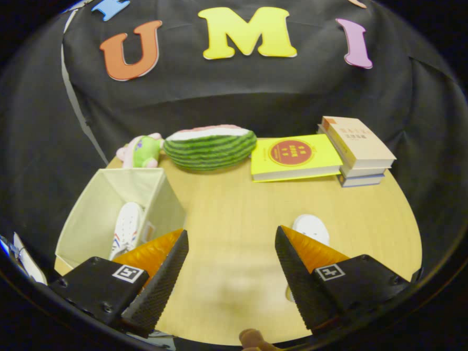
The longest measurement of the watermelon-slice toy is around 28.1 centimeters.
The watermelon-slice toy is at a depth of 45.9 centimeters.
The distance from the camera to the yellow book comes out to 47.8 centimeters.
